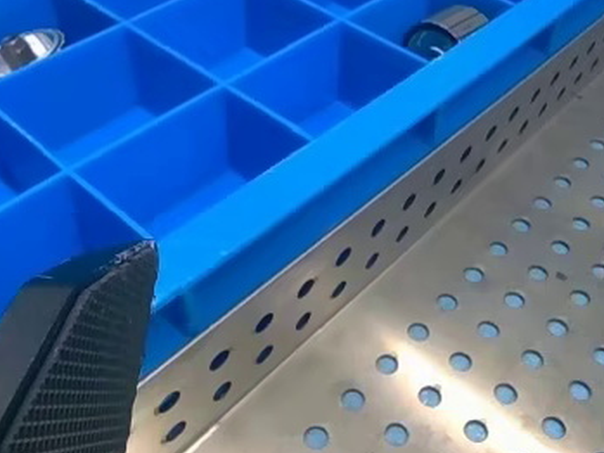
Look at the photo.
Input: What distance separates the point at <346, 6> from the camera? Roughly is fine.
Output: 33 centimetres.
Input: Give me the range from the camera to the point at <357, 172>. Roughly is fine.
Output: 18 centimetres.
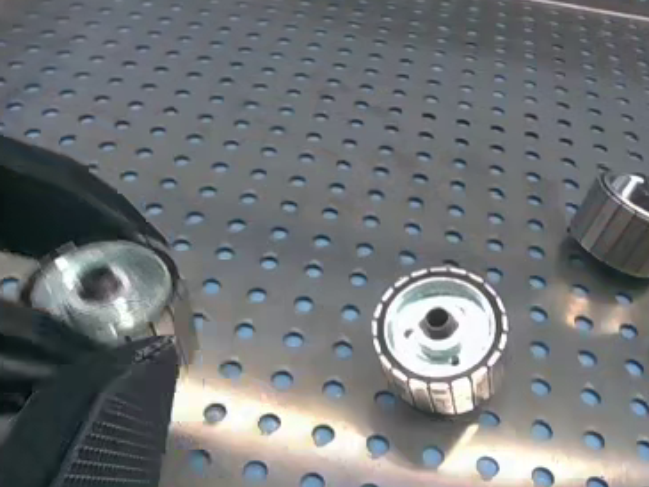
Input: What distance separates the point at <79, 125> from the camera? Roughly is fine.
Output: 29 centimetres.
Input: Give me the range from the camera to the point at <395, 148>. Roughly is fine.
Output: 30 centimetres.
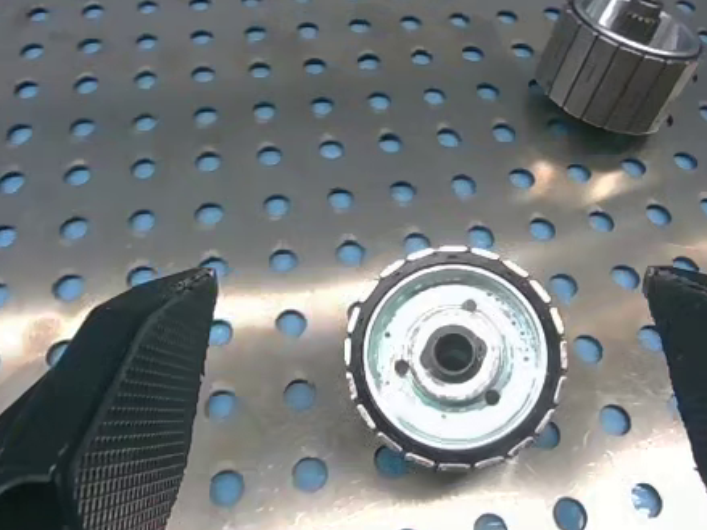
Input: What distance separates the point at <187, 372> from the camera? Roughly is fine.
Output: 9 centimetres.
Input: Give me the range from the camera to the point at <601, 42>. Roughly is fine.
Output: 15 centimetres.
